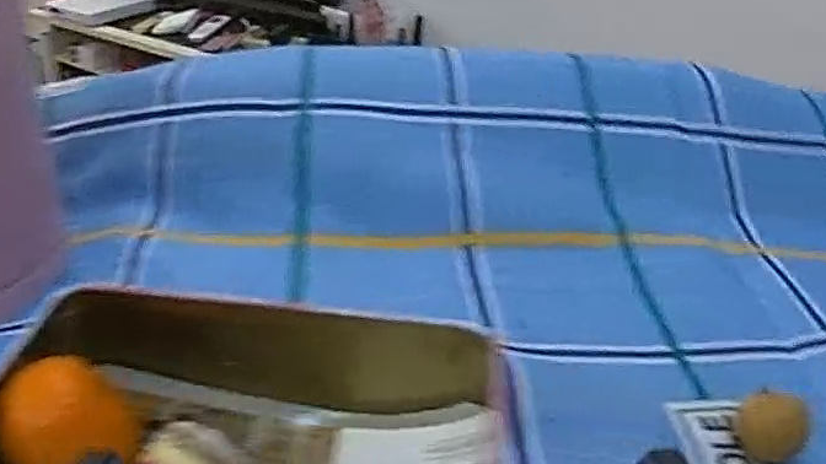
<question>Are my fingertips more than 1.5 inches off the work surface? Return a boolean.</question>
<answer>True.</answer>
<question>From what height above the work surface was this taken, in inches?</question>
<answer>The camera is at 7.4 inches.</answer>
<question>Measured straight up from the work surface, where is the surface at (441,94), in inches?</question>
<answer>It's 1.8 inches up.</answer>
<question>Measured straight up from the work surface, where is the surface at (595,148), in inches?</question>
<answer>It's 1.1 inches up.</answer>
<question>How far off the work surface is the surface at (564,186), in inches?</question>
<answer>Its height is 0.6 inches.</answer>
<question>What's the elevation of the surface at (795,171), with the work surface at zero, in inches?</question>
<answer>It's 1.0 inches up.</answer>
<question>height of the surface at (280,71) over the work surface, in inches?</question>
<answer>Its height is 2.0 inches.</answer>
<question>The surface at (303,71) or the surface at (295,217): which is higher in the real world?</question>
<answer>The surface at (303,71) is higher.</answer>
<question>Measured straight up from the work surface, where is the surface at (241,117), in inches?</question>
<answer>It's 1.4 inches up.</answer>
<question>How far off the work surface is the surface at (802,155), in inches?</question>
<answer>It's 1.3 inches up.</answer>
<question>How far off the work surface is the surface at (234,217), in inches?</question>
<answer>It's 0.0 inches up.</answer>
